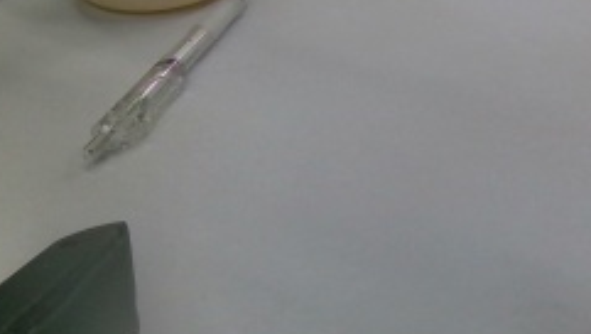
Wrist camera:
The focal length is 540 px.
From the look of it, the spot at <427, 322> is 0.143 metres from the camera.
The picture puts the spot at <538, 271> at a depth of 0.154 metres.
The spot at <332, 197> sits 0.183 metres from the camera.
